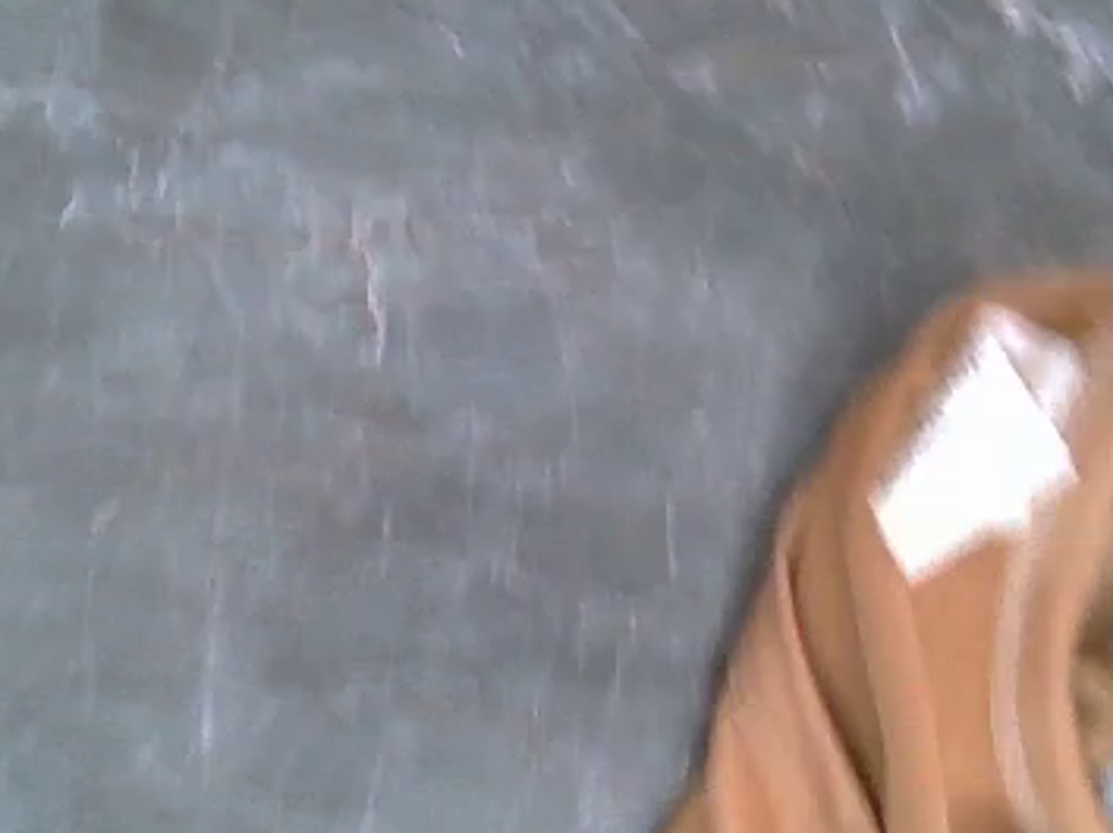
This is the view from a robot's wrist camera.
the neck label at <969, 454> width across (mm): 18
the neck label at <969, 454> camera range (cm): 16.0
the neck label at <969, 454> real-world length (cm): 3.6
